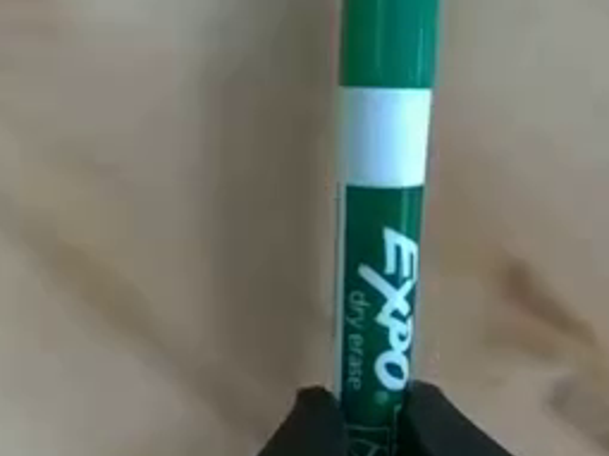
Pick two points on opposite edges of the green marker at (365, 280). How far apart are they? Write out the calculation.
Actual size ≈ 1.0 cm
Opposite edges: (337, 279), (416, 282)
Size in the image = √((416 - 337)² + (282 - 279)²) = 79 px
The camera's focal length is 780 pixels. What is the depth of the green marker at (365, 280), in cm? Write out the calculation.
Distance = focal length × actual size / size in the image = 780 × 1.0 / 79 = 9.9 cm
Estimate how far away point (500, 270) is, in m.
0.118
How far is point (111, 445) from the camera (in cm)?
12.9
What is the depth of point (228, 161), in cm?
11.4
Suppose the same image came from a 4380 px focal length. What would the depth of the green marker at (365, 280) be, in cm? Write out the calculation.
Distance = focal length × actual size / size in the image = 4380 × 1.0 / 79 = 55.4 cm
